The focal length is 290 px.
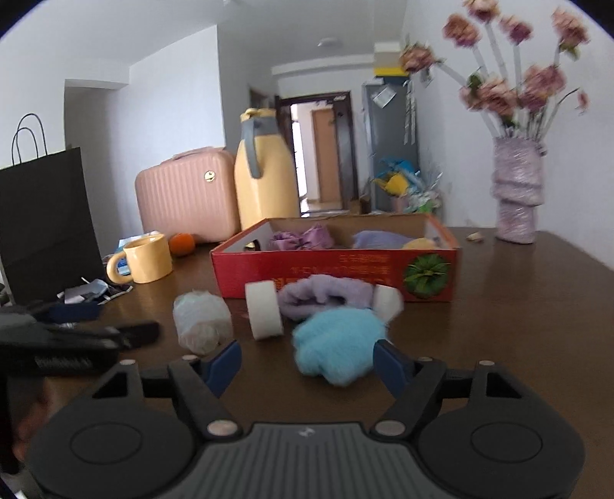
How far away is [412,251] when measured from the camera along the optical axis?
313 millimetres

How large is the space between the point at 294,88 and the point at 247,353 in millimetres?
4919

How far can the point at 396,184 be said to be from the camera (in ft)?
8.312

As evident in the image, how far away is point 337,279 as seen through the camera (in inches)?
11.83

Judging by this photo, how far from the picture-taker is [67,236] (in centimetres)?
44.7

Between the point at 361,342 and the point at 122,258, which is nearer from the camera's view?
the point at 361,342

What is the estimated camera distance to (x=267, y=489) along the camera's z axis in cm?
3.9

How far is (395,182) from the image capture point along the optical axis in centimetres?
254.2

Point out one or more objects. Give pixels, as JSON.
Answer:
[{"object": "red box", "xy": [338, 269]}]

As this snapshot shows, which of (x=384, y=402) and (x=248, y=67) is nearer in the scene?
(x=384, y=402)

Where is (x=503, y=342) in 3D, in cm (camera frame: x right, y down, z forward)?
(20.1, 6.7, 23.9)

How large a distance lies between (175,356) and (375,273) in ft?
0.812

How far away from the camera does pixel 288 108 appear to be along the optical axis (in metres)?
4.215

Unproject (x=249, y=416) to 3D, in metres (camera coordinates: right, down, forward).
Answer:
(-0.046, 0.108, 0.202)

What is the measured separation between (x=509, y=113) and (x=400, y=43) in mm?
3460

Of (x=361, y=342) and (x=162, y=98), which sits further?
(x=162, y=98)

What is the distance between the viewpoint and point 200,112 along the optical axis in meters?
2.476

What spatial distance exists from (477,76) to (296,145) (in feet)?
15.443
